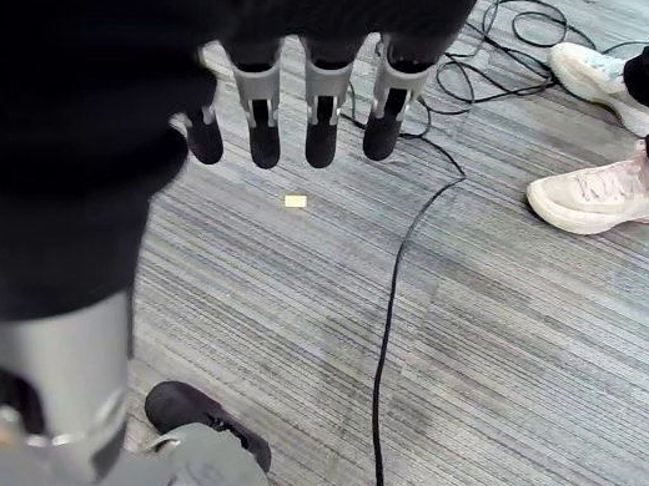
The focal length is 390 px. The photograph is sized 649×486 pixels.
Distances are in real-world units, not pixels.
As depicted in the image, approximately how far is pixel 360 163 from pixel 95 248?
0.674 m

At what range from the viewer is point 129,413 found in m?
0.506

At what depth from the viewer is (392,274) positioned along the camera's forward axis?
0.611 meters

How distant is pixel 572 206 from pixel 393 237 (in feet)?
0.960

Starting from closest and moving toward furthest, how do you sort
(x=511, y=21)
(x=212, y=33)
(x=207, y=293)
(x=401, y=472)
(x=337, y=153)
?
(x=212, y=33) → (x=401, y=472) → (x=207, y=293) → (x=337, y=153) → (x=511, y=21)

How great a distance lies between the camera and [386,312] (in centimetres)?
58.1

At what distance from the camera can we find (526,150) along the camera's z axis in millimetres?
748

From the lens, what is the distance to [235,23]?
0.209 feet

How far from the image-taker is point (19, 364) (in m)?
0.070

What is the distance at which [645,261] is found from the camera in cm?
64.7

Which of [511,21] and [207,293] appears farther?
[511,21]

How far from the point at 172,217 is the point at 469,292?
48.9cm

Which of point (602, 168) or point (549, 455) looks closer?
point (549, 455)

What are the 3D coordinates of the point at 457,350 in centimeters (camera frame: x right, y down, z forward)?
(18.9, 15.4, 56.0)

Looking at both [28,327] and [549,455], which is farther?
[549,455]

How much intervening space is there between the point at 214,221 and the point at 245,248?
7.5 cm

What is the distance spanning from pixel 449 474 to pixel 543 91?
75.0cm

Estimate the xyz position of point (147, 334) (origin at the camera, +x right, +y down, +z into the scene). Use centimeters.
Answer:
(-25.1, 13.1, 55.1)

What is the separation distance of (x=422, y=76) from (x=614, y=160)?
82.0cm

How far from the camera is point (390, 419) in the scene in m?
0.513

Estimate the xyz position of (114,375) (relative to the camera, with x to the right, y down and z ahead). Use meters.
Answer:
(-0.045, 0.028, 0.083)

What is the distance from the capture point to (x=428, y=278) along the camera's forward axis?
61.0cm

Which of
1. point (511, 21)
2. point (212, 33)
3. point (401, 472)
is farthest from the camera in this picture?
point (511, 21)
